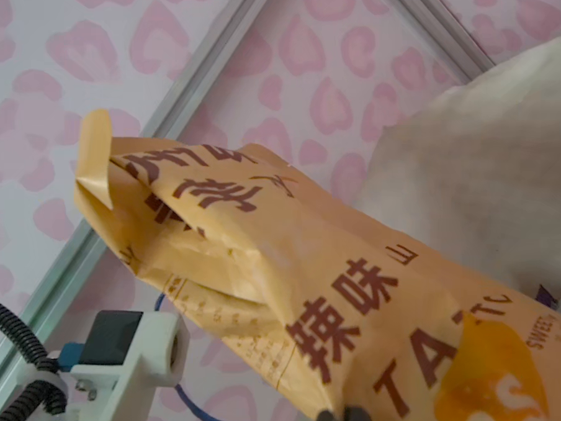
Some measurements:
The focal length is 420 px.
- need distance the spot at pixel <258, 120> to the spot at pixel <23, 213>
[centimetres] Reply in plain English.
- The straight-line distance between the spot at pixel <258, 120> and the spot at pixel <23, 213> is 24.0 cm.
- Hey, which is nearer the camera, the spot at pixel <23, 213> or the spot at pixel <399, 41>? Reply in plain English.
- Checking the spot at pixel <23, 213> against the spot at pixel <399, 41>, the one with less depth is the spot at pixel <23, 213>.
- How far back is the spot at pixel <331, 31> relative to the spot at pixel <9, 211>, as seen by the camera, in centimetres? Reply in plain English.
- Along the depth axis, the spot at pixel <331, 31> lies beyond the spot at pixel <9, 211> by 8.0 cm.
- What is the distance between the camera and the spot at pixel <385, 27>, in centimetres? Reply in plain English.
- The spot at pixel <385, 27> has a depth from the camera of 52.2 cm.
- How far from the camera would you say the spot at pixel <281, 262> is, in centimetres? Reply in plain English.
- The distance between the camera and the spot at pixel <281, 262> comes out to 10.9 cm.
